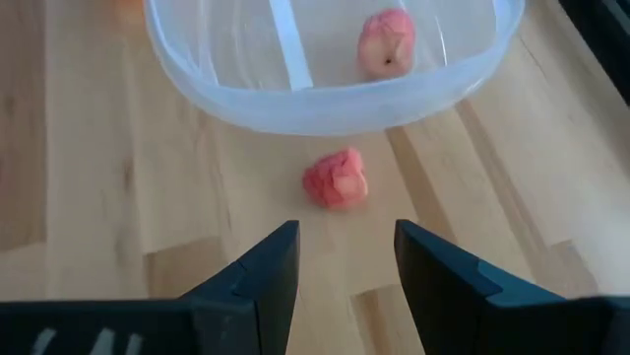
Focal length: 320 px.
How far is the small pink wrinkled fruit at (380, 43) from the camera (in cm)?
16.3
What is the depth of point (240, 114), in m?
0.13
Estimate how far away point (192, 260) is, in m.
0.15
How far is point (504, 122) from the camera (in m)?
0.18
